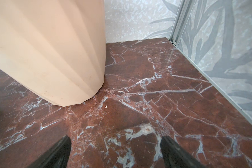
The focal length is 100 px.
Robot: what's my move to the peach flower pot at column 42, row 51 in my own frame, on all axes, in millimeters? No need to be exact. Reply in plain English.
The fingertips need to go 81 mm left, 72 mm up and 44 mm forward.

